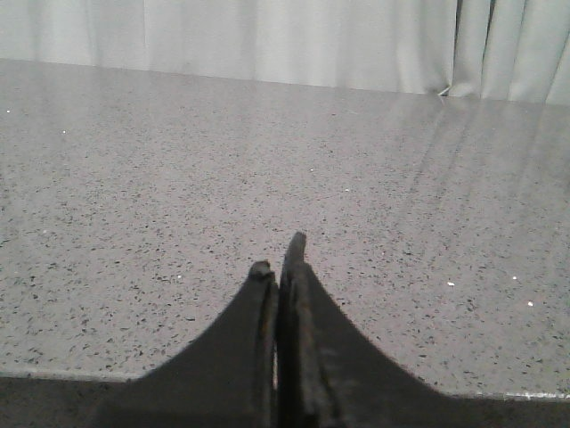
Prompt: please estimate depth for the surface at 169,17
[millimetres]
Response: In camera coordinates, the surface at 169,17 has a depth of 715 millimetres.

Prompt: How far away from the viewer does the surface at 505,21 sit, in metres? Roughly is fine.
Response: Measured from the camera, the surface at 505,21 is 0.73 metres away.

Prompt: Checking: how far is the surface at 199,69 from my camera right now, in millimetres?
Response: Relative to the camera, the surface at 199,69 sits at a depth of 755 millimetres.

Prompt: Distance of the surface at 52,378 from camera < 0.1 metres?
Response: No.

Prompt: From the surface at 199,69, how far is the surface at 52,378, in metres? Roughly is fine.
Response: The straight-line distance between the surface at 199,69 and the surface at 52,378 is 0.64 metres.

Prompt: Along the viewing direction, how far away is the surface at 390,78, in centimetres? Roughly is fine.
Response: The surface at 390,78 appears at a camera distance of 77 centimetres.

